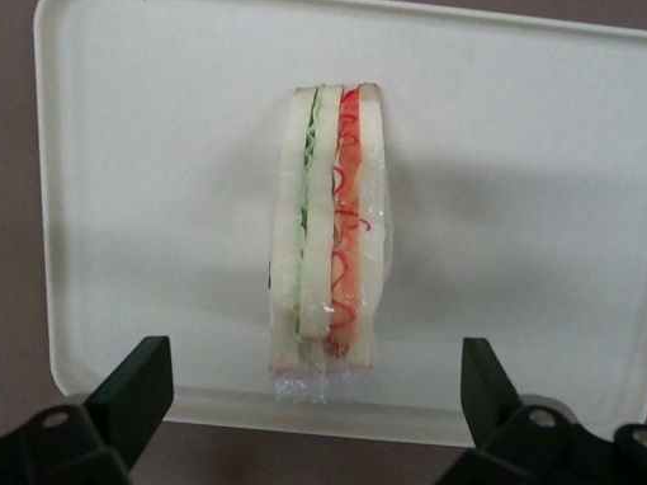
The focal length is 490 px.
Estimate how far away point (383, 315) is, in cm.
30.8
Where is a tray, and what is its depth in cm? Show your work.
Pixel: (555, 147)
Edges: (343, 435), (392, 1)
Apparent size = √((392 − 343)² + (435 − 1)²) = 437 px
Physical size ≈ 27.2 cm
Depth = focal length × physical size ÷ apparent size = 490 × 27.2 ÷ 437 = 30.5 cm
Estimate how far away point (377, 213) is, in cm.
22.3
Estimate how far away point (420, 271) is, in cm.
30.0
